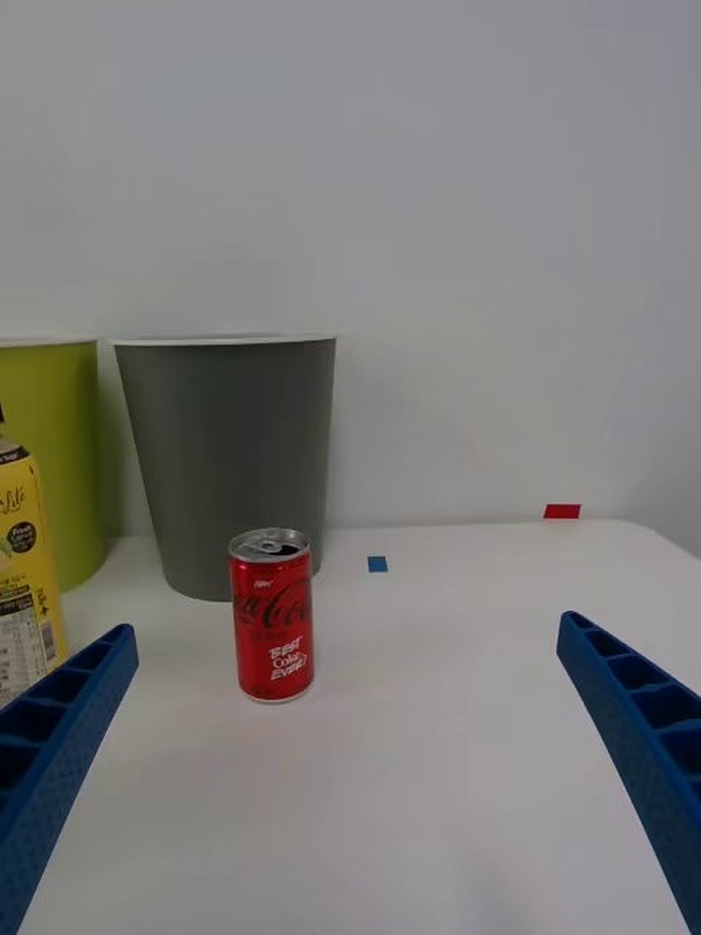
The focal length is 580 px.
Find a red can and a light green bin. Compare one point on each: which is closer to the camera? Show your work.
Red can: pixel (270, 617), depth ~ 35.9 cm
Light green bin: pixel (51, 453), depth ~ 49.0 cm
Depths: 35.9 < 49.0
Closer to the camera: red can
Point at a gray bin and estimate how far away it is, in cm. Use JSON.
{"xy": [227, 453], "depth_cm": 47.0}
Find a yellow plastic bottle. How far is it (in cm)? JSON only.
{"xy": [22, 592], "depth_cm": 35.9}
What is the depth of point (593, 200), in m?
0.61
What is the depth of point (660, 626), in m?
0.47
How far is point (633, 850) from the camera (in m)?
0.27
